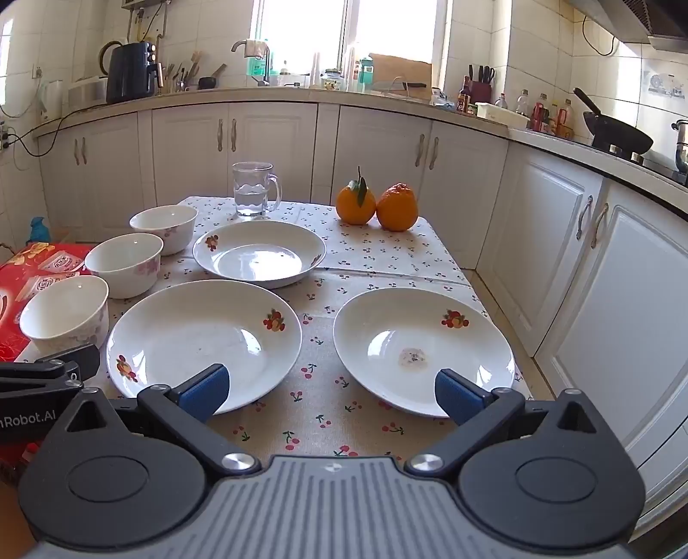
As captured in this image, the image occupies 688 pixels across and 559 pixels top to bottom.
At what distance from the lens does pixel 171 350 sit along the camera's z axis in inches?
10.85

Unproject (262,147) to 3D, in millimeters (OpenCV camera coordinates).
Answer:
(-293, -613, 1203)

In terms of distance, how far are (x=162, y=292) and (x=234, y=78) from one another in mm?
1656

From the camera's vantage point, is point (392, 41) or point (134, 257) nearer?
point (134, 257)

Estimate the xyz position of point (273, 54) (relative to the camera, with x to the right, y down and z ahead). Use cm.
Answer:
(-31.7, -127.7, 132.7)

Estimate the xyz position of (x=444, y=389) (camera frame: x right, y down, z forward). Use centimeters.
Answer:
(4.3, 3.6, 11.5)

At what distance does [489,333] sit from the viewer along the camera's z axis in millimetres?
315

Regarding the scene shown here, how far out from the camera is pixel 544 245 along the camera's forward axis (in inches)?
37.19

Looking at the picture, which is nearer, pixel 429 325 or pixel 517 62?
pixel 429 325

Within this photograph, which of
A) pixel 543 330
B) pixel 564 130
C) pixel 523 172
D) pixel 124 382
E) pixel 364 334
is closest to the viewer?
pixel 124 382

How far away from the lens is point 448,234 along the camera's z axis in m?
1.409

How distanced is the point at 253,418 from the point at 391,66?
174.5 centimetres

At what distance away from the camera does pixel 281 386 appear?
267mm

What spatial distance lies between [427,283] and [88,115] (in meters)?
1.654

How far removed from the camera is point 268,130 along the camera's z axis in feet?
3.817

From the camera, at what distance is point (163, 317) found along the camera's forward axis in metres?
0.299

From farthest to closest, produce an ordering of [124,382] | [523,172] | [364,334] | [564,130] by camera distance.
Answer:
[564,130] → [523,172] → [364,334] → [124,382]

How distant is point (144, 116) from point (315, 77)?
870mm

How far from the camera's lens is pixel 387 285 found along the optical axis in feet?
1.417

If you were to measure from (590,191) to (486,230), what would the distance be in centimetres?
70.5

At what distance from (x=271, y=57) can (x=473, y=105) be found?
42.40 inches

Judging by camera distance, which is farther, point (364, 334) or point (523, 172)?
point (523, 172)

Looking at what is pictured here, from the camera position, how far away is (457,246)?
4.729 ft
